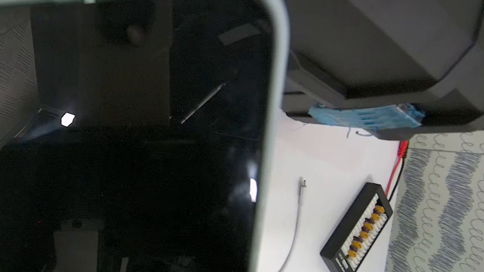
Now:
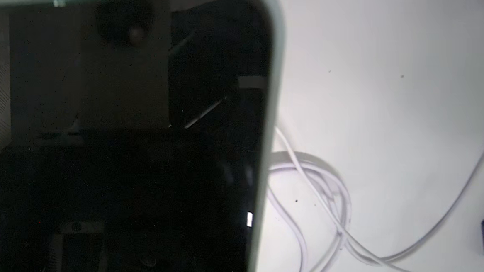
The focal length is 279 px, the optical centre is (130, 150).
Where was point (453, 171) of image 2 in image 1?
[283, 221]
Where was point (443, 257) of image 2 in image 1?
out of view
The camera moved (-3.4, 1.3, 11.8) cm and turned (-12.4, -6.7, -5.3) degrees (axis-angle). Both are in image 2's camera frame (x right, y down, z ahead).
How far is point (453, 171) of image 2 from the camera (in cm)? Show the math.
In image 1: (283, 221)
Lens distortion: small
Without the rotation = (283, 221) rotated by (12.4, 6.7, 5.3) degrees = (317, 178)
Shift in x = 317 − 453 = -136 px
Pixels from centre = 317 − 130 = 187 px
Depth = (focal length × move right − pixels from centre × move ahead) ÷ shift = (279 × (-3.4) − 187 × 11.8) ÷ (-136) = (-948.6 − 2206.6) ÷ (-136) = -3155.2 ÷ (-136) = 23.2 cm
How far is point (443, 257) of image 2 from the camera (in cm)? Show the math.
In image 1: out of view, so can't triangulate
Depth by eye ≈ 27.8 cm
